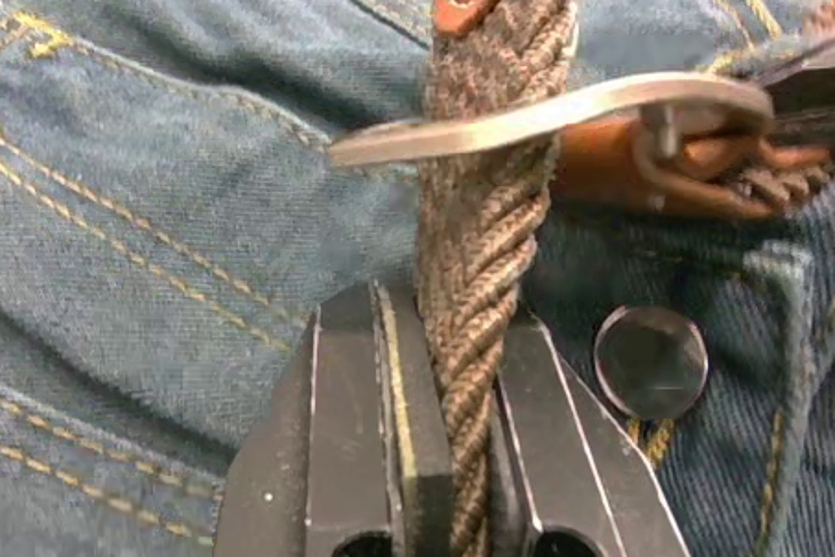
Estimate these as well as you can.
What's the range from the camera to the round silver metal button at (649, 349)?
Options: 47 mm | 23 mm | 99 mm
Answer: 99 mm
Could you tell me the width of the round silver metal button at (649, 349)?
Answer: 15 mm.
